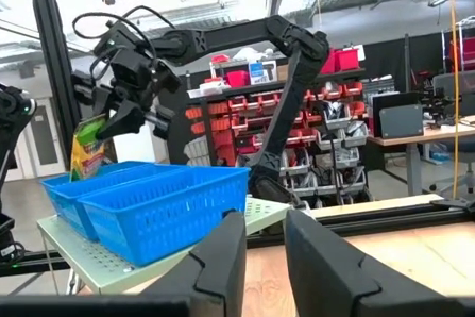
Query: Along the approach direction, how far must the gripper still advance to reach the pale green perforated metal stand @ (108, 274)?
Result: 5.8 in
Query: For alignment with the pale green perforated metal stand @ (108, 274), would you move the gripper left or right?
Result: Left
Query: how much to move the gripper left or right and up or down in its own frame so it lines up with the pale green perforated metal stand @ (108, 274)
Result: 4.6 in left and 5.4 in down
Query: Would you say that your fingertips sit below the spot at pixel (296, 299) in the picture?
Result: No
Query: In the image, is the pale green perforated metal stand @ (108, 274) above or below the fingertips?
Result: Below
